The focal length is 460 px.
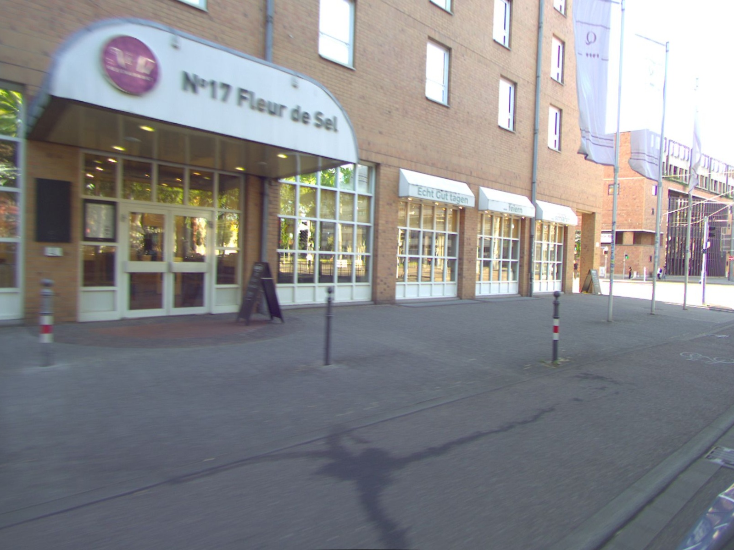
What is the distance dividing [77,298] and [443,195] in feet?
31.5

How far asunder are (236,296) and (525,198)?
38.4 ft

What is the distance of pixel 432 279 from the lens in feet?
47.1

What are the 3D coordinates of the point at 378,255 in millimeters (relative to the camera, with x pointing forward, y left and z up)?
(12450, -309, 519)

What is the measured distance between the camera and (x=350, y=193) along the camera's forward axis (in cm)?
1214

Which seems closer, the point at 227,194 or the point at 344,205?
the point at 227,194

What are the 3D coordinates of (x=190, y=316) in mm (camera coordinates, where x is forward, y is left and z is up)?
(9201, 3567, -802)

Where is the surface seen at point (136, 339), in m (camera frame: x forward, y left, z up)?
(6.69, 3.39, -0.92)

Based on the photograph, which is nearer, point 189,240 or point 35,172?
point 35,172

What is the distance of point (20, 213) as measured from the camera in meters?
7.43

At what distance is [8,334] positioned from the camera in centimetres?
674

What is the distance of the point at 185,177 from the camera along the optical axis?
35.7 ft

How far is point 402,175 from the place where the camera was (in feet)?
41.9

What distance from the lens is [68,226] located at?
766cm

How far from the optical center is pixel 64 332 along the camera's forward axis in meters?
7.17

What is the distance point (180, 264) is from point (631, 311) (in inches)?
494

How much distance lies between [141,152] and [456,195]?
8972 mm

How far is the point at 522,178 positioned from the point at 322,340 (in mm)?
12700

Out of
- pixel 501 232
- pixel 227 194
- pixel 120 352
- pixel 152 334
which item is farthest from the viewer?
pixel 501 232

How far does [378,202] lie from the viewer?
40.8 ft

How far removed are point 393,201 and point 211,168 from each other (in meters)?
5.13

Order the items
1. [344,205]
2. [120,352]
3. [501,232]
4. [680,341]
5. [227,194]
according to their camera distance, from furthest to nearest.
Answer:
1. [501,232]
2. [344,205]
3. [227,194]
4. [680,341]
5. [120,352]

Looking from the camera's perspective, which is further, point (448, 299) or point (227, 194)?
point (448, 299)
